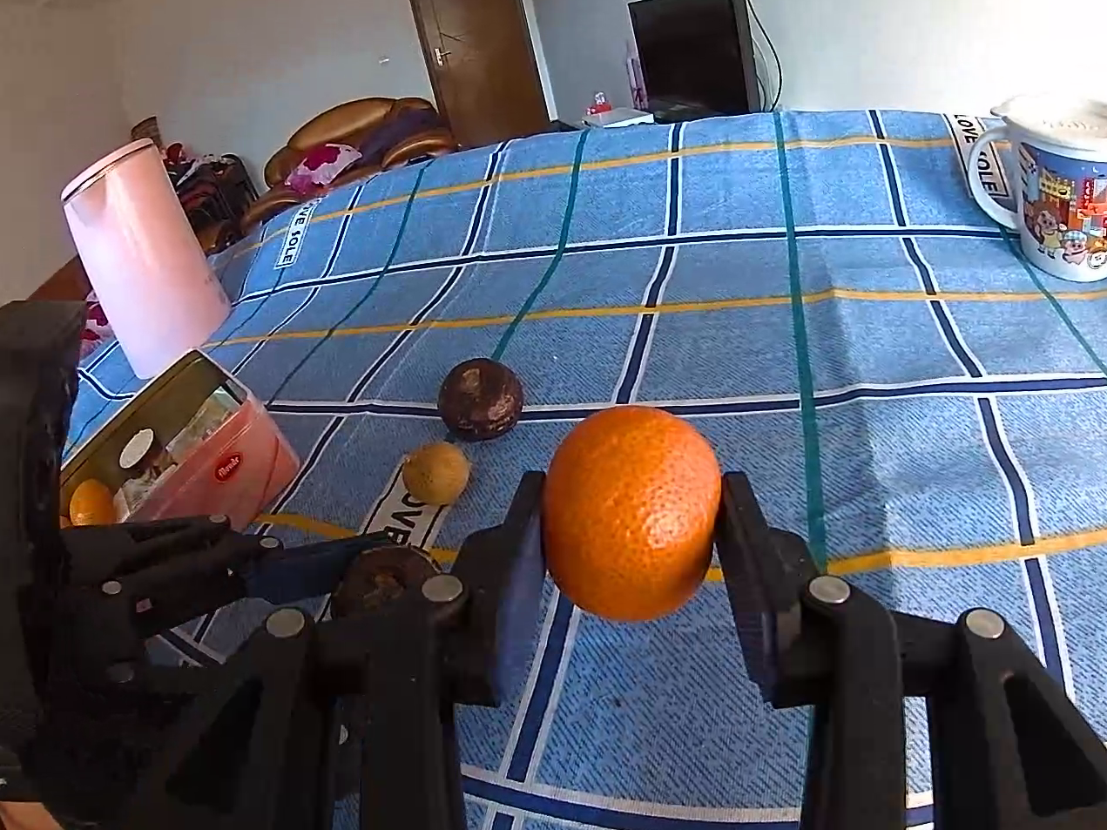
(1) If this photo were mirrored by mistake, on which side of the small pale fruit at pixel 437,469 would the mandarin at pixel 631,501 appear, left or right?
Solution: left
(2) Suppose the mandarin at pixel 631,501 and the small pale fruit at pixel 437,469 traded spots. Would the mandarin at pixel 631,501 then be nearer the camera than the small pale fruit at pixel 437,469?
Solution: no
